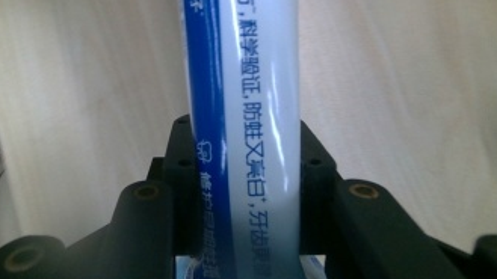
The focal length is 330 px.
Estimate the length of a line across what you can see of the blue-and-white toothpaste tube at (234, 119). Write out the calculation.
Physical size ~ 2.4 cm
Endpoints: (191, 121), (297, 118)
Size in pixels = sqrt((297 - 191)**2 + (121 - 118)**2) = 106 px
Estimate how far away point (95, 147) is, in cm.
19.4
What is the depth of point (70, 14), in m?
0.20
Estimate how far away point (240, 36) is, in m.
0.07
